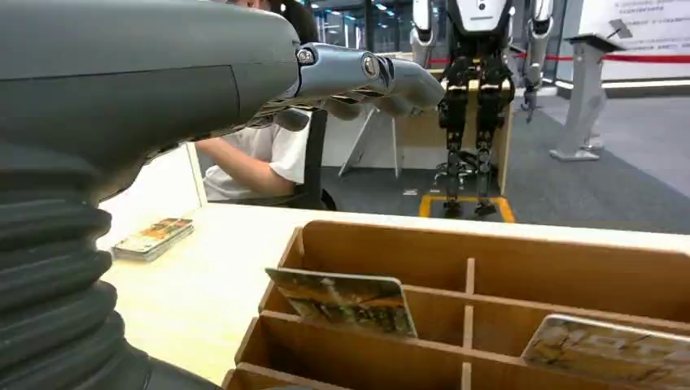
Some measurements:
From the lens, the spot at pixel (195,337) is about 13.1 inches away.
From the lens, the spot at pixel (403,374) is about 6.1 inches away.
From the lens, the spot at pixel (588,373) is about 5.0 inches away.
